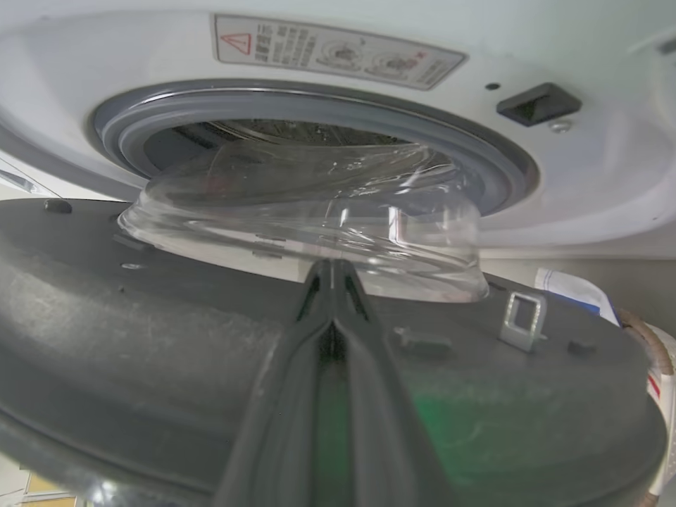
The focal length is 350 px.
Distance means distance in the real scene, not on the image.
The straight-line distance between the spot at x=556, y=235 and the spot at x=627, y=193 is 14.1 cm.
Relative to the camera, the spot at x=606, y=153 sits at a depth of 16.5 cm.
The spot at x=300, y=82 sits 13.7 cm from the camera.
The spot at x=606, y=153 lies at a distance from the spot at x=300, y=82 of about 14.7 cm.
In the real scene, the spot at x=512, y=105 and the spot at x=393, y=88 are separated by 4.7 cm, point to point.
